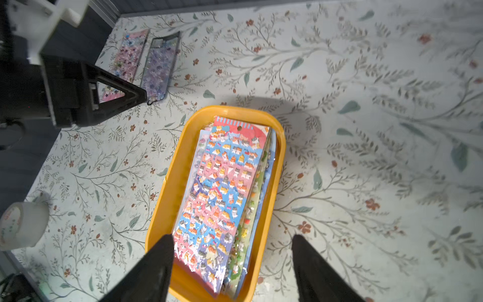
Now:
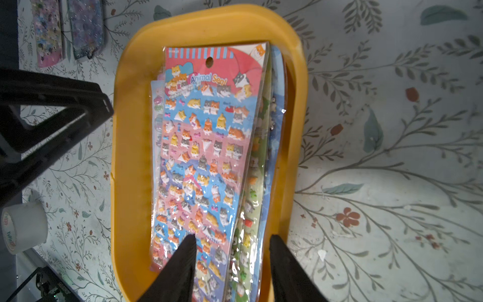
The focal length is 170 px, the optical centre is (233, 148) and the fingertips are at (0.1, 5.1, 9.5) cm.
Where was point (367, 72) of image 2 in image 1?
[315, 149]
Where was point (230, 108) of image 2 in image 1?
[247, 152]
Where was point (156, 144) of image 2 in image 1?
[194, 166]
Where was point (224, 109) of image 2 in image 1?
[244, 152]
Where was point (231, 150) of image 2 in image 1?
[245, 173]
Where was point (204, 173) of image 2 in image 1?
[225, 185]
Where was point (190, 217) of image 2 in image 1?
[209, 214]
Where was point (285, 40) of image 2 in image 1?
[278, 128]
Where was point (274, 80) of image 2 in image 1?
[271, 143]
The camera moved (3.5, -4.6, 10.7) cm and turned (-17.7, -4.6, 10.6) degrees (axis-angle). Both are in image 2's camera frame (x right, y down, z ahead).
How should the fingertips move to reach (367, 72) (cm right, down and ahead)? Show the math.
Match in image 1: (315, 149)
Lens distortion: small
With the camera's turn undone = (315, 149) rotated by (17.7, 4.6, -10.6) degrees = (332, 75)
Parallax in x = 332 − 367 = -35 px
Pixels from centre = 332 − 233 = 99 px
Depth = (focal length × move right − pixels from centre × move ahead) / parallax = (170 × 3.5 − 99 × 10.7) / (-35) = (595 − 1059.3) / (-35) = -464.3 / (-35) = 13.3 cm
Right of the camera ≈ 10.5 cm
Down from the camera ≈ -5.5 cm
From the fingertips = (right, down, depth) − fingertips = (10.5, -5.5, 13.3) − (0.1, 5.1, 9.5) = (10.4, -10.6, 3.8) cm
Is that point where the fingertips would close? no
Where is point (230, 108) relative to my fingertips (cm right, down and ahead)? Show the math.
Match in image 1: (247, 152)
Lens distortion: small
With the camera's turn undone = (247, 152) rotated by (17.7, 4.6, -10.6) degrees = (257, 94)
Parallax in x = 257 − 230 = 27 px
Pixels from centre = 257 − 233 = 24 px
Depth = (focal length × move right − pixels from centre × move ahead) / parallax = (170 × 3.5 − 24 × 10.7) / 27 = (595 − 256.8) / 27 = 338.2 / 27 = 12.5 cm
Right of the camera ≈ -0.3 cm
Down from the camera ≈ -2.8 cm
From the fingertips = (right, down, depth) − fingertips = (-0.3, -2.8, 12.5) − (0.1, 5.1, 9.5) = (-0.4, -7.9, 3.0) cm
Is that point where the fingertips would close? no
